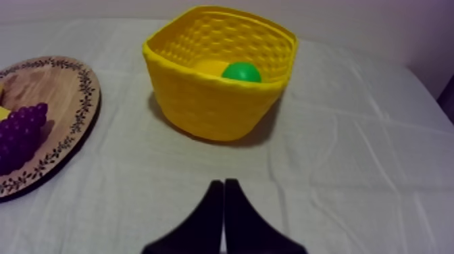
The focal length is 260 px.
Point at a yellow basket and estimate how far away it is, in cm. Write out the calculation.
Pixel: (213, 105)
Endpoints: (144, 55), (282, 89)
Span in the image = sqrt((282 - 144)^2 + (89 - 55)^2) = 142 px
Physical span ≈ 16.1 cm
Depth = focal length * physical span / span in the image = 260 * 16.1 / 142 = 29.5 cm
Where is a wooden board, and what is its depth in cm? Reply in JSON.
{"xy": [54, 80], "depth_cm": 36.5}
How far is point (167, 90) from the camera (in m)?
0.295
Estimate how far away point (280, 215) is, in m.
0.289
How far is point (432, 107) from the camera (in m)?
0.554
